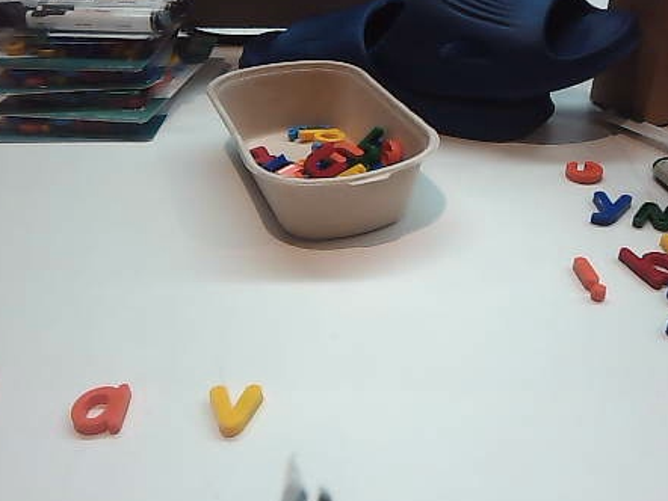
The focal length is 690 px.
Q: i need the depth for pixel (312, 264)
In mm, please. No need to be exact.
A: I'd estimate 384 millimetres.
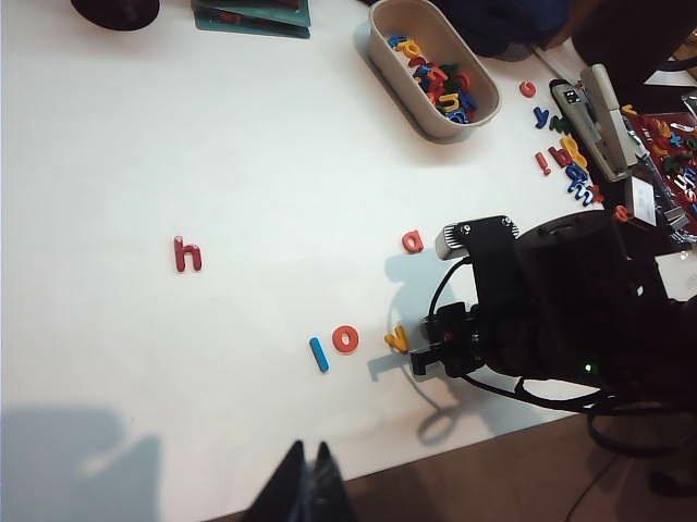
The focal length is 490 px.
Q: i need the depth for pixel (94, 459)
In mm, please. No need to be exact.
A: I'd estimate 358 millimetres.
